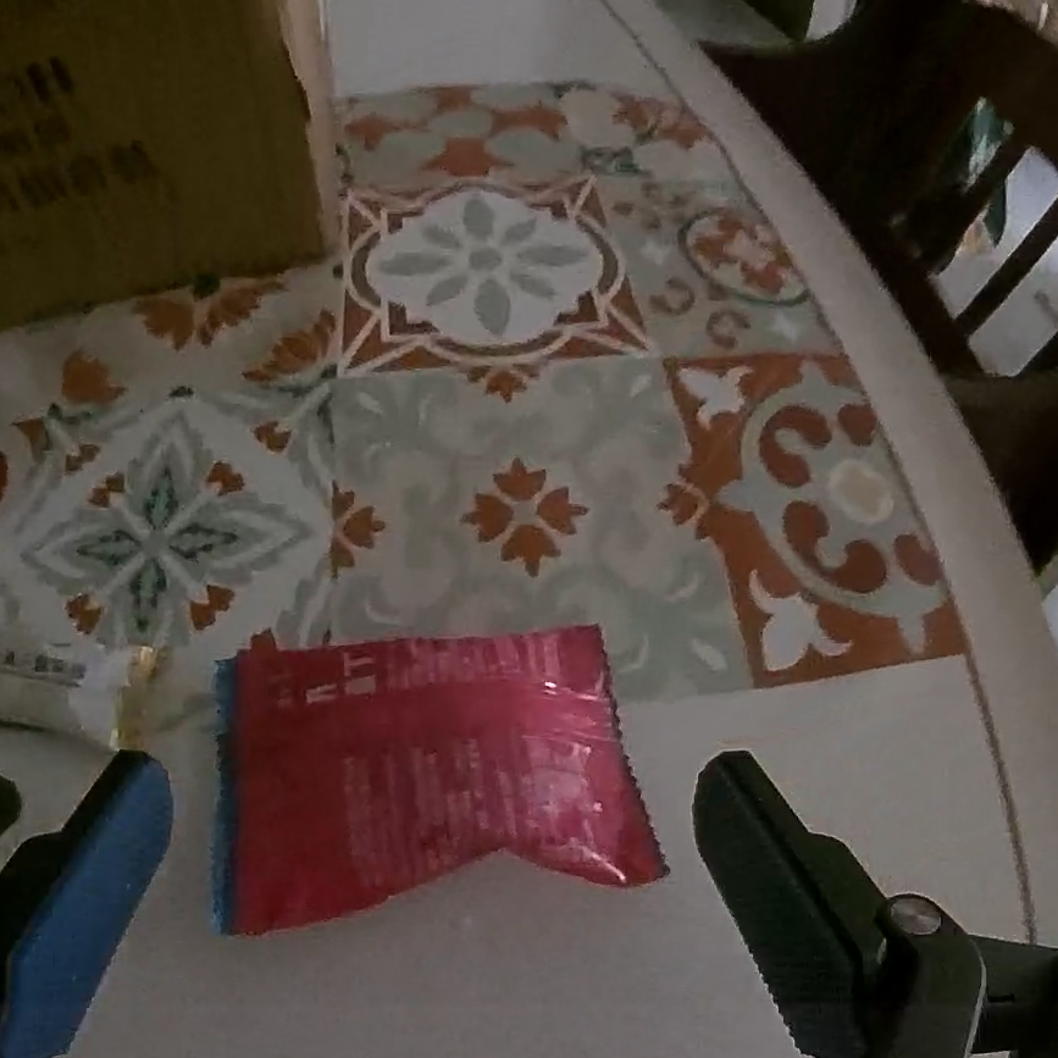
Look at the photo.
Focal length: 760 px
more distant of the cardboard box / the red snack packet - the cardboard box
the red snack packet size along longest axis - 0.076 m
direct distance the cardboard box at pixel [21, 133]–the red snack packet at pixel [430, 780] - 0.199 m
